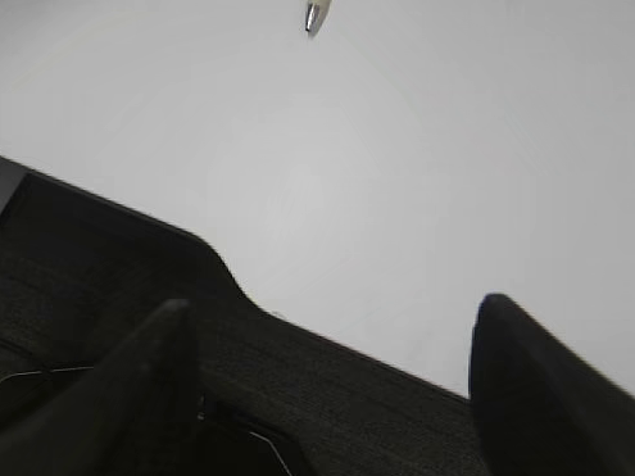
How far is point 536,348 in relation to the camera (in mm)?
96

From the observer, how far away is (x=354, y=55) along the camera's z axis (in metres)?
0.371

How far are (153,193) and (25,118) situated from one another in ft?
0.314

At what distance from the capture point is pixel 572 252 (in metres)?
0.322

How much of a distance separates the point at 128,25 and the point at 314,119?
13.6 centimetres

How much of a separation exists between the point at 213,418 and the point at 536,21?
73.6 cm

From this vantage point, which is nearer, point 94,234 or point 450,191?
point 450,191

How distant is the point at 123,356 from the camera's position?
9.7 cm

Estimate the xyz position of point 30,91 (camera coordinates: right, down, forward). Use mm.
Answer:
(-172, -88, 385)

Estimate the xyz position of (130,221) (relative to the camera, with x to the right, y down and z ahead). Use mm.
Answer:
(-316, -29, 1081)

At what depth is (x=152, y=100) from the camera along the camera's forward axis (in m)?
0.375

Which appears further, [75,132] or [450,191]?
[75,132]

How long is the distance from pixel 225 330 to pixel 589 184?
763 millimetres

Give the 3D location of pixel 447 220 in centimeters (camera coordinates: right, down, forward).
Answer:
(6.9, -1.0, 33.4)

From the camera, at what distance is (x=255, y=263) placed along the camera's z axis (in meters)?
0.337

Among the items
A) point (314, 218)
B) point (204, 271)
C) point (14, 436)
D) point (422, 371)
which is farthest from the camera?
point (204, 271)

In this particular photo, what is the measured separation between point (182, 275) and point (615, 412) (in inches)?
39.35

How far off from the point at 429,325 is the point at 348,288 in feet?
0.149

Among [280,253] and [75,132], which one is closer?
[280,253]

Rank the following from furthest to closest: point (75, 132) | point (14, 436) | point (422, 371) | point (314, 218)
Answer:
1. point (75, 132)
2. point (314, 218)
3. point (422, 371)
4. point (14, 436)

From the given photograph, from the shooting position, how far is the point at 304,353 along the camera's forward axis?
994 millimetres

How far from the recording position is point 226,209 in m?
0.349

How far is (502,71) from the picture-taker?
0.359 m
